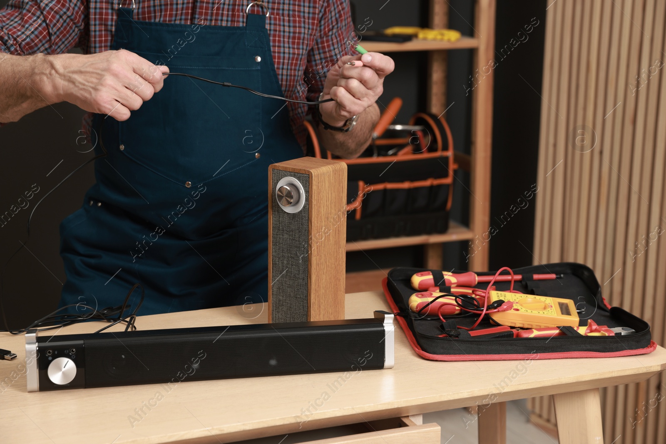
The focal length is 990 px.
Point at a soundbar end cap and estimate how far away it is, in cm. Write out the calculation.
Location: (32, 360)
Opposite edges: (31, 329), (33, 390)
Apparent span = sqrt((33 - 31)^2 + (390 - 329)^2) = 61 px
True span: about 7.0 cm
Depth = focal length * true span / apparent span = 990 * 7.0 / 61 = 113.6 cm
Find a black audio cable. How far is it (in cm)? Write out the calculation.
Location: (247, 88)
Opposite edges: (165, 73), (332, 100)
Apparent span = sqrt((332 - 165)^2 + (100 - 73)^2) = 169 px
True span: about 23.7 cm
Depth = focal length * true span / apparent span = 990 * 23.7 / 169 = 138.8 cm
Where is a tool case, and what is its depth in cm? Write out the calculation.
Location: (521, 347)
Opposite edges: (396, 315), (649, 327)
Apparent span = sqrt((649 - 396)^2 + (327 - 315)^2) = 253 px
True span: about 31.8 cm
Depth = focal length * true span / apparent span = 990 * 31.8 / 253 = 124.4 cm
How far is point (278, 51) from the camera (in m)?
1.525
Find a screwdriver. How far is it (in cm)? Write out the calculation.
Location: (469, 278)
Opposite edges: (411, 281), (561, 276)
Apparent span = sqrt((561 - 411)^2 + (281 - 276)^2) = 150 px
True span: about 20.9 cm
Depth = focal length * true span / apparent span = 990 * 20.9 / 150 = 137.9 cm
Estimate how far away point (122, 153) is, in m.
1.494
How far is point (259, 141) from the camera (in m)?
1.517
